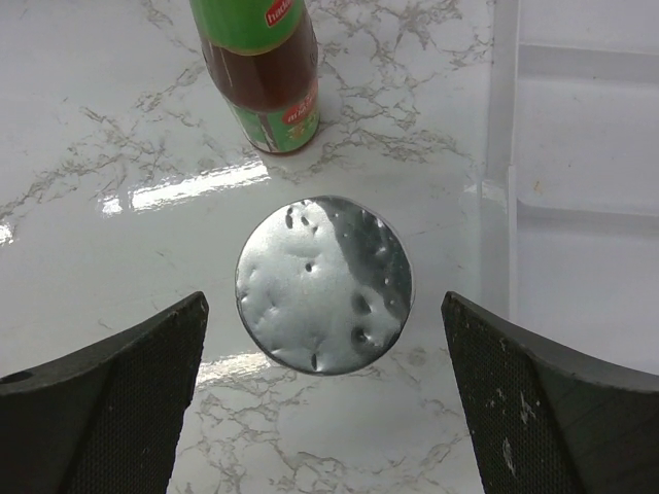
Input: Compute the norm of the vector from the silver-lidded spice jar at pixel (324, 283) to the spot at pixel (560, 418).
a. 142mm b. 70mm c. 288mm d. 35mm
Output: b.
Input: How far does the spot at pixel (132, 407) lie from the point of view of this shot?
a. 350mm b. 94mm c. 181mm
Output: b.
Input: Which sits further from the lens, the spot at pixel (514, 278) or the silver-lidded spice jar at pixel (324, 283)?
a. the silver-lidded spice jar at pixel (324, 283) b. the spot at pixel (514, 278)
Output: b.
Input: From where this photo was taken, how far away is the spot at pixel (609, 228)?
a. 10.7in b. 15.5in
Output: a.
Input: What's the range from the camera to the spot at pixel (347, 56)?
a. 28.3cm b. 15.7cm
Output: a.
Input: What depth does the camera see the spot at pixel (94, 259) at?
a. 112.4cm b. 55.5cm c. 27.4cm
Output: c.
